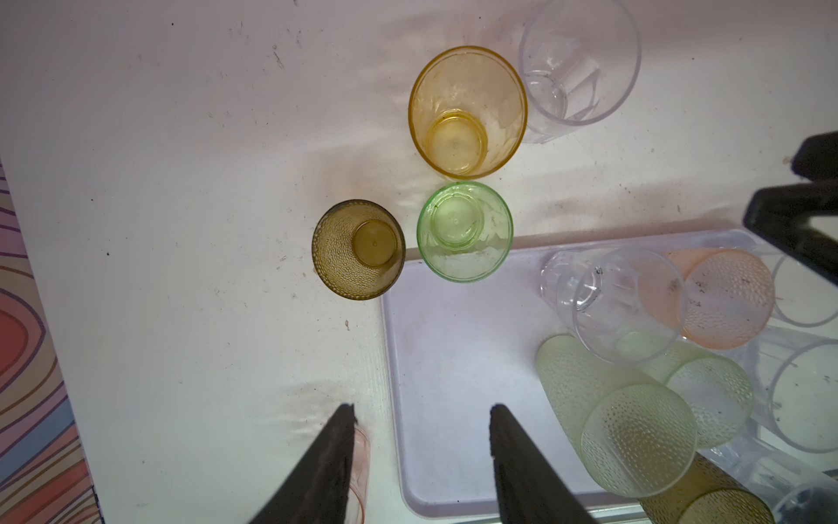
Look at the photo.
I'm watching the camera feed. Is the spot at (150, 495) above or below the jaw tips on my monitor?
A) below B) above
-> A)
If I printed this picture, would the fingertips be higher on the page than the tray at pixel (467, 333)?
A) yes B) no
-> B)
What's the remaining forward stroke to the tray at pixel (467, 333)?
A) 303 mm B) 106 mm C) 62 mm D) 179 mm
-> D)
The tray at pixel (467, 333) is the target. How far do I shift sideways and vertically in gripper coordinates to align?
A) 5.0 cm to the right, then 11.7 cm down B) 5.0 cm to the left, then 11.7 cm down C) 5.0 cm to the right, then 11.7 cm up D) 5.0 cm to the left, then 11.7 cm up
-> A)
